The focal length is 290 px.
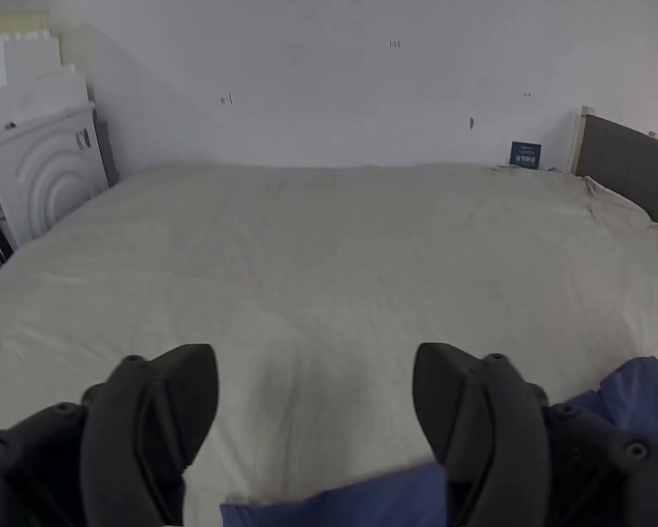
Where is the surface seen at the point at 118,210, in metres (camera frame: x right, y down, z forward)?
(-0.623, -0.134, 0.695)

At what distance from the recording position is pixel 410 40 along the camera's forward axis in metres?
0.805

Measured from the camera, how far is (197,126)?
0.996 m

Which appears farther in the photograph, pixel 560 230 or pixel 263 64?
pixel 263 64

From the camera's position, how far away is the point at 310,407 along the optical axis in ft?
1.048

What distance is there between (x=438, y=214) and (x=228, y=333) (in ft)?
1.835

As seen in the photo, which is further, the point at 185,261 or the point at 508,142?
the point at 508,142

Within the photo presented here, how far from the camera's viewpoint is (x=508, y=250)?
56.1 cm

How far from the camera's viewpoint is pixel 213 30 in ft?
2.518

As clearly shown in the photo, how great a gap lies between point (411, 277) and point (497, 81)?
988 mm

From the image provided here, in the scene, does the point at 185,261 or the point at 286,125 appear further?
the point at 286,125

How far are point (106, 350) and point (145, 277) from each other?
0.172 metres

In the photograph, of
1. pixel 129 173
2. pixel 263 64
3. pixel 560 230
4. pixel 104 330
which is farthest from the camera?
pixel 129 173

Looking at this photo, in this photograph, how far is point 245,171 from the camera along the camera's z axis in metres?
0.990

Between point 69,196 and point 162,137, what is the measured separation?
473mm

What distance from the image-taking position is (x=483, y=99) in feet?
3.040

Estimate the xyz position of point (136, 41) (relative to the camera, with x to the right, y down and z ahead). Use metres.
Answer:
(-0.792, -0.872, 0.750)

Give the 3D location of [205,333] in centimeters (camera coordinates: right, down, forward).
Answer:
(-17.9, 10.7, 39.6)

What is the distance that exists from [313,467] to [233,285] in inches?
12.49

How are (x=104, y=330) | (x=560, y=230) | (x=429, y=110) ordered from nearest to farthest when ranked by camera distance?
(x=104, y=330) → (x=560, y=230) → (x=429, y=110)

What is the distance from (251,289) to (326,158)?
768 millimetres

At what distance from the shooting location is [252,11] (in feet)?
2.411

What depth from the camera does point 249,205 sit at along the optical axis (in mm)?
738
